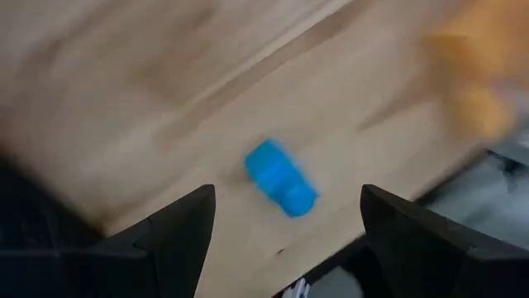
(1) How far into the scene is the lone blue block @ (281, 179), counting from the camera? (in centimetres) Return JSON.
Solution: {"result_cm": 21.0}
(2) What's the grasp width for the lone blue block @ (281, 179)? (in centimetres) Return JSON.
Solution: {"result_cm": 3.3}
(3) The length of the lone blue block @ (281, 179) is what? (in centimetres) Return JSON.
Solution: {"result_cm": 7.0}
